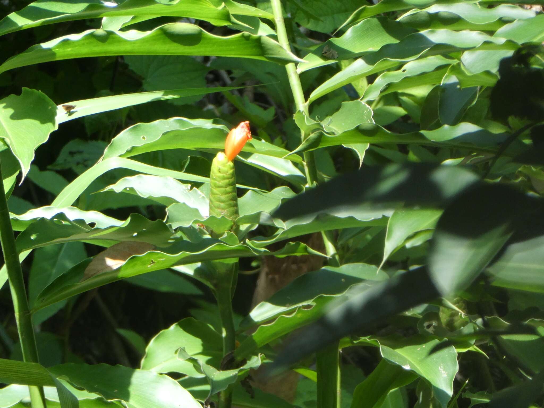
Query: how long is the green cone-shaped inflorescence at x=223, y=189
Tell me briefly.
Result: 8.1 cm, roughly.
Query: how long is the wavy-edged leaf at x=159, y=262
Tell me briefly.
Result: 27.7 cm, roughly.
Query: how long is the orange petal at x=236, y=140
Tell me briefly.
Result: 4.4 cm, roughly.
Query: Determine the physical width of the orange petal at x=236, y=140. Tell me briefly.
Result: That'd be about 2.0 cm.
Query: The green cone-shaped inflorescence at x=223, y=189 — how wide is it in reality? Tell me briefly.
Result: I'd put it at 2.6 cm.
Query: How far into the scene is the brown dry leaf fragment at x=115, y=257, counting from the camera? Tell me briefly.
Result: Roughly 86.1 cm from the viewpoint.
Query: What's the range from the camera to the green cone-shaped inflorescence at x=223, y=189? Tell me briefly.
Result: The depth is 80.1 cm.
